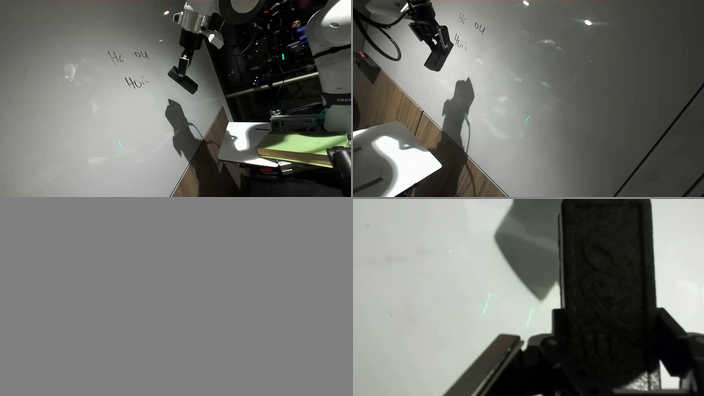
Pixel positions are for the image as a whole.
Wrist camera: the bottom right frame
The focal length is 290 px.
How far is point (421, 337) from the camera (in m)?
0.275
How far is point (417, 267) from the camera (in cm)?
30.3
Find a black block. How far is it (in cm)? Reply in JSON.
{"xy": [607, 273], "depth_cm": 15.0}
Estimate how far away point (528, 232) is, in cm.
34.9
